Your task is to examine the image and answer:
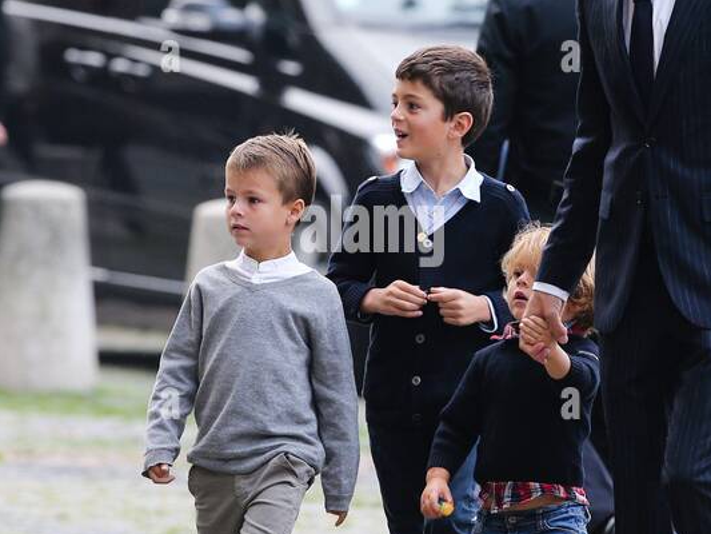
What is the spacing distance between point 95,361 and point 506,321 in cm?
690

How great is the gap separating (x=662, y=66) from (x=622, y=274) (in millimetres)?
416

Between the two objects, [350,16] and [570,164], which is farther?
[350,16]

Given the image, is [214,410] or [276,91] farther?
[276,91]

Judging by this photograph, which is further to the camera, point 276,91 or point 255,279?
point 276,91

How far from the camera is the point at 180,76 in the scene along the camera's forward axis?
13237mm

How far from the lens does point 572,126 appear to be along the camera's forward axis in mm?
8040

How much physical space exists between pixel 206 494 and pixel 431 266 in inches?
26.6

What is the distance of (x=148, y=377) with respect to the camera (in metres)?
14.0

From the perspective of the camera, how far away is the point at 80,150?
13.8m

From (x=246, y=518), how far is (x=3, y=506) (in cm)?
358

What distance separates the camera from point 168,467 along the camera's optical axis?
6.60 metres

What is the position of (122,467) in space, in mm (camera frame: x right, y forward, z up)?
(-784, 11124, -675)

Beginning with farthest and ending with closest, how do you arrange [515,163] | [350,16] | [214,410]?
[350,16], [515,163], [214,410]

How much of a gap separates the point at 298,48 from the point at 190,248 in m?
0.99

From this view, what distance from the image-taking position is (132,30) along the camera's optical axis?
13.5m

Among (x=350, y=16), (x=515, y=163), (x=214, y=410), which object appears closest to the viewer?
(x=214, y=410)

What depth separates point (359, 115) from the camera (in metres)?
12.4

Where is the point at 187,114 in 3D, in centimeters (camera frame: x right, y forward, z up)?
(-67, 1323, 61)

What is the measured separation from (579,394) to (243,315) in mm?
712

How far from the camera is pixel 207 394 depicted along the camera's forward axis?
22.1 ft

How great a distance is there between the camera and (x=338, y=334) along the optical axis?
22.2ft

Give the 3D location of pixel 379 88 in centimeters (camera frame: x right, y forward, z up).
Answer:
(9, 1233, 66)
